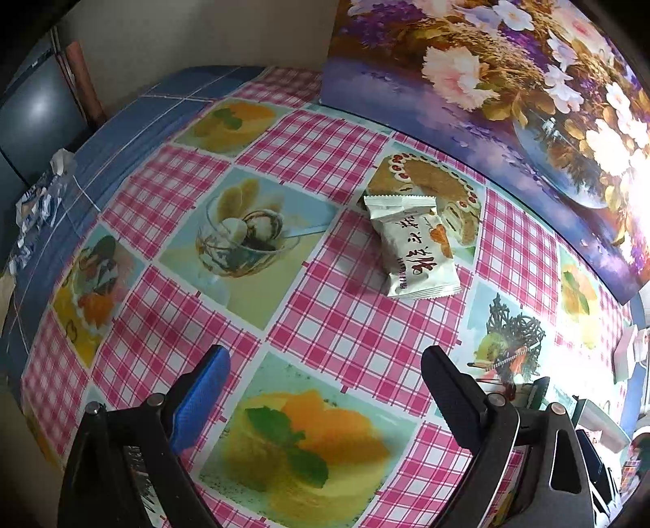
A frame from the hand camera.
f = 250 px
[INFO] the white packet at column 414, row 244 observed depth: 171 mm
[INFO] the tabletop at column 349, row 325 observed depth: 166 mm
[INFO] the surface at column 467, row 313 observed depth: 172 mm
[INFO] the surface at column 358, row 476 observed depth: 126 mm
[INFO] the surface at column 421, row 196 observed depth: 195 mm
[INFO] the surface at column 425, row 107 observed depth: 213 mm
